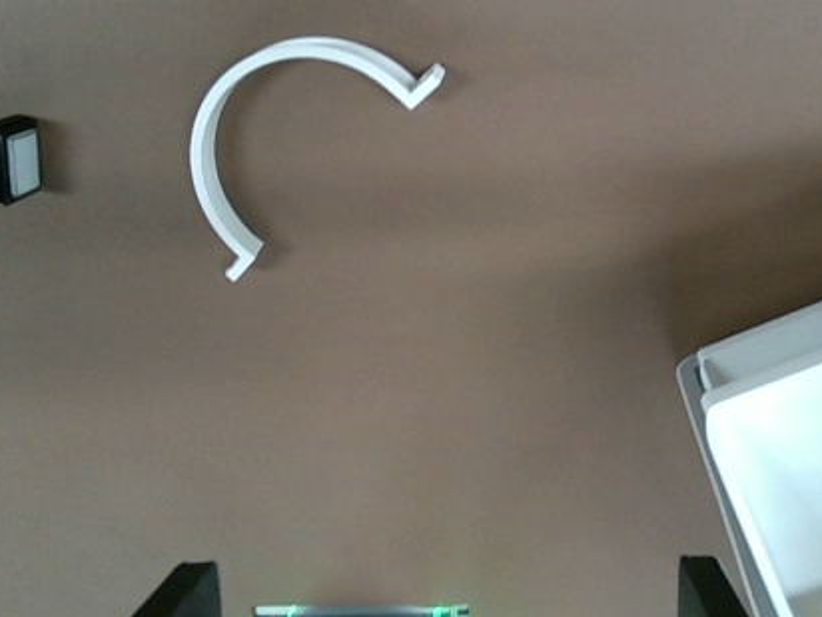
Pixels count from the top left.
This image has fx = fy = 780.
(1) Where's the white curved strip at [358, 56] relative to the claw, left or right?
Solution: left
(2) In the tool frame, what's the up-or-down component of the offset to the white curved strip at [358, 56] from the tool axis (m)?
Solution: up 0.166
(3) What's the depth to the white curved strip at [358, 56] (m)? Just the number.
Solution: 0.448
